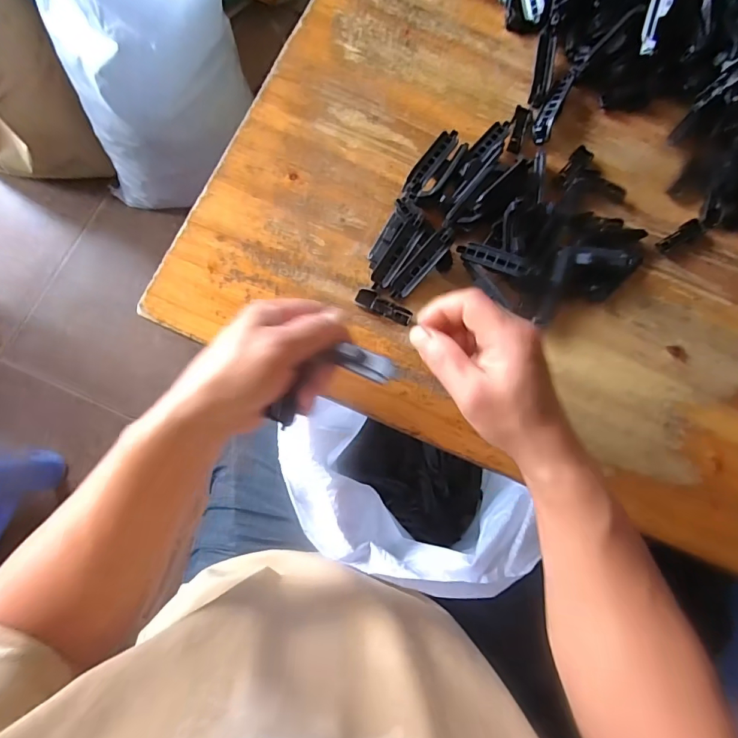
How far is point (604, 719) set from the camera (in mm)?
273

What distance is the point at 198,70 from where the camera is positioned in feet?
2.834

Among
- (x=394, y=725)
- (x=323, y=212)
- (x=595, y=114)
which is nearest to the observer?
(x=394, y=725)

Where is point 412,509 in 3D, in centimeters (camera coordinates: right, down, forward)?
(6.7, 21.7, 68.2)

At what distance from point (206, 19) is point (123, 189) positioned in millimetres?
533

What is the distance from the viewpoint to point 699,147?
44.3 centimetres

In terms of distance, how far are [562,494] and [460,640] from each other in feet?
0.567

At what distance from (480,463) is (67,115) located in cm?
119.6

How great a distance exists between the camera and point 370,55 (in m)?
0.441

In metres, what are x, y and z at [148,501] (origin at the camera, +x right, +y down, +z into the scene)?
(-0.145, 0.087, 0.292)

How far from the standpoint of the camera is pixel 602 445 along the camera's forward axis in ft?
1.327

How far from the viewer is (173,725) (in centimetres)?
20.6

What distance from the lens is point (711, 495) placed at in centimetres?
38.0

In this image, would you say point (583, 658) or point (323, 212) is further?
point (323, 212)

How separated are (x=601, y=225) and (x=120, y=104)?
2.737 feet

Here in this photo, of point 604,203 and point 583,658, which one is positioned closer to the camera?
point 583,658

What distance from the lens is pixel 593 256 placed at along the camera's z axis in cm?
39.8

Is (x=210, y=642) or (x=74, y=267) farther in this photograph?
(x=74, y=267)

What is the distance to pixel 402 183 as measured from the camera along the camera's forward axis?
415 mm

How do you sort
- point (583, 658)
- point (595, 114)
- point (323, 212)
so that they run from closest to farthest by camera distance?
point (583, 658) → point (323, 212) → point (595, 114)

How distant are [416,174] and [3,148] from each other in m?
1.153

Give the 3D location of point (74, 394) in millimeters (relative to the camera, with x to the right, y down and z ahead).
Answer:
(-749, 65, 1125)

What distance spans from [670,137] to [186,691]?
0.615 metres
